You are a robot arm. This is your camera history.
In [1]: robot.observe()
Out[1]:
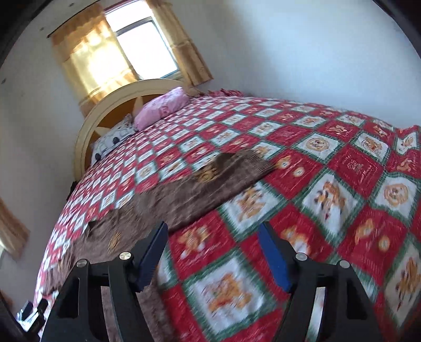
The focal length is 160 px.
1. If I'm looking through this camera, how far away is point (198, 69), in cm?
Depth: 153cm.
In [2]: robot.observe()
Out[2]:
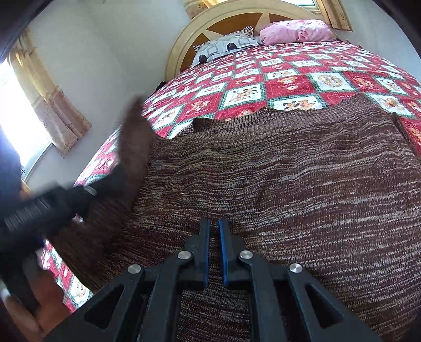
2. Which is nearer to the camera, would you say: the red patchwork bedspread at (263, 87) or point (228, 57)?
It's the red patchwork bedspread at (263, 87).
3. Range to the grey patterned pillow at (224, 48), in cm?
Roughly 97cm.
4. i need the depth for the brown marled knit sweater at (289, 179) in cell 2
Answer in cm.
Estimated at 11cm.
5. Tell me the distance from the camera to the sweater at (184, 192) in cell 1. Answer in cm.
That's 32cm.
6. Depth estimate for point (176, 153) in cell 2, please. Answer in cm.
Roughly 20cm from the viewpoint.
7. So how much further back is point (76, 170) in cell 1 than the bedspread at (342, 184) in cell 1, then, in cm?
Around 133cm deeper.
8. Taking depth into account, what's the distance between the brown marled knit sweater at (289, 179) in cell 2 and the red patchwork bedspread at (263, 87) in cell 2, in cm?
25cm or so.
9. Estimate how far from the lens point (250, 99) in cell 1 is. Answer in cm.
Its depth is about 74cm.
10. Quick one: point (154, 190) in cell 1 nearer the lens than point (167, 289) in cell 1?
no
